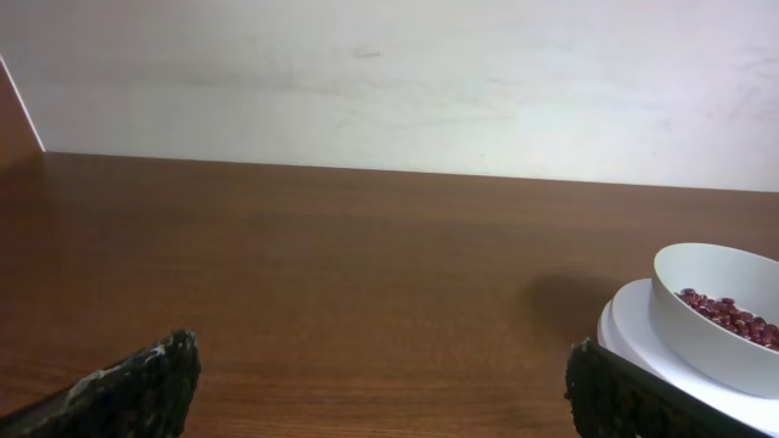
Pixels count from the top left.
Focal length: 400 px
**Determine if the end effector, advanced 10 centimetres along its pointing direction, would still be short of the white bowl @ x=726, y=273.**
yes

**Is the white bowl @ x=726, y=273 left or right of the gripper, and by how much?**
It comes to 267 millimetres right.

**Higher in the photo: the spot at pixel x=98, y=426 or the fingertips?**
The fingertips are higher in the photo.

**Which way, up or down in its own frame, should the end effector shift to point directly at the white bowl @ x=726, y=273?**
Move the gripper down.

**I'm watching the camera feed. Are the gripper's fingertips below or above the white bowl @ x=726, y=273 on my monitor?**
In the photo, the gripper's fingertips are below the white bowl @ x=726, y=273.

